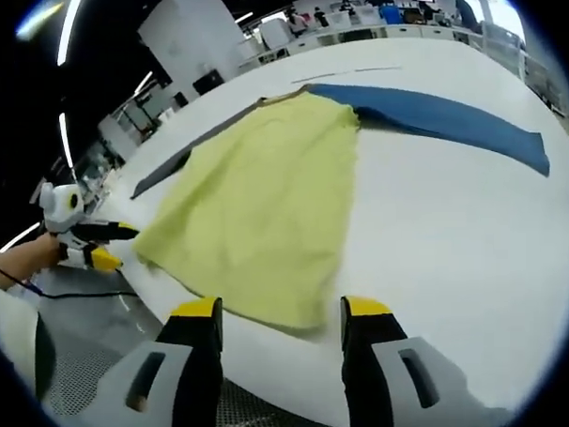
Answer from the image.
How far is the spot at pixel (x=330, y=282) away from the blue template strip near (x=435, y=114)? Estimated: 0.241 meters.
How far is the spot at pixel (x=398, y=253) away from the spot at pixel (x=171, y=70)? Estimated: 3.753 meters.
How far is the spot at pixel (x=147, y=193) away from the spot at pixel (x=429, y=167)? Estimated: 0.560 meters.
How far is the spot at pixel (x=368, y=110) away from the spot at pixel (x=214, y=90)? Estimated: 1.216 meters.
